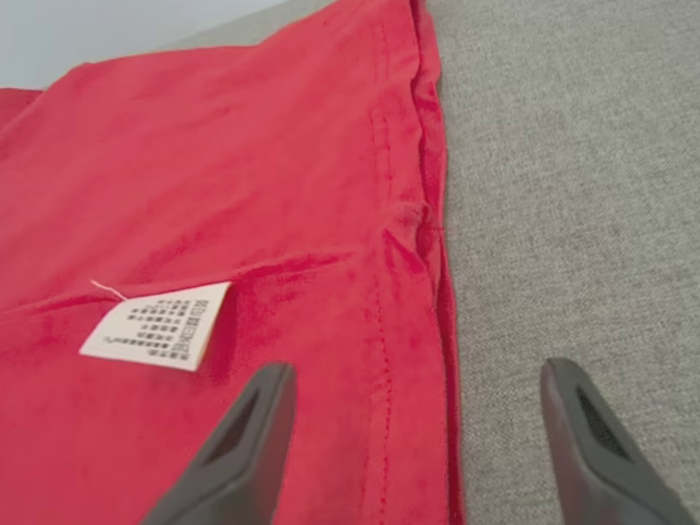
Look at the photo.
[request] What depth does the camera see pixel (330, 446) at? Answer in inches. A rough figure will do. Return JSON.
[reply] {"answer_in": 5}
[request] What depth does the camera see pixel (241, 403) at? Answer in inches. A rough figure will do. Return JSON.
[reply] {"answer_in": 4}
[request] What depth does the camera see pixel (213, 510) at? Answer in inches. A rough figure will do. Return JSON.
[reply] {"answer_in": 3}
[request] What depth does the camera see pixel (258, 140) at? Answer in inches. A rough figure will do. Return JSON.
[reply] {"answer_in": 9}
